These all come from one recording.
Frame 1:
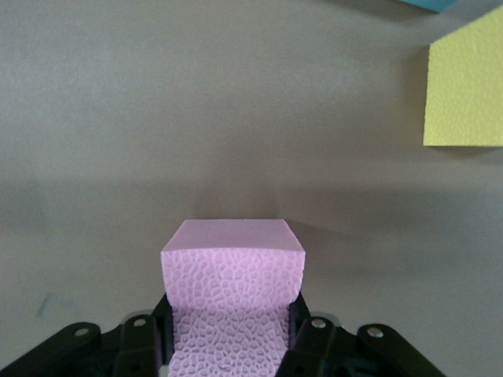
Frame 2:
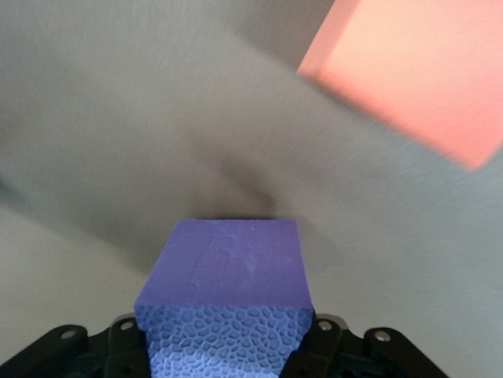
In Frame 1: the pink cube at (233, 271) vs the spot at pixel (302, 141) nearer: the pink cube at (233, 271)
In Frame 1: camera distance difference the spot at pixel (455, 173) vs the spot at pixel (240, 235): 4.6 centimeters
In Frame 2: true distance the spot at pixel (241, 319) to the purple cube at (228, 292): 1.0 centimeters
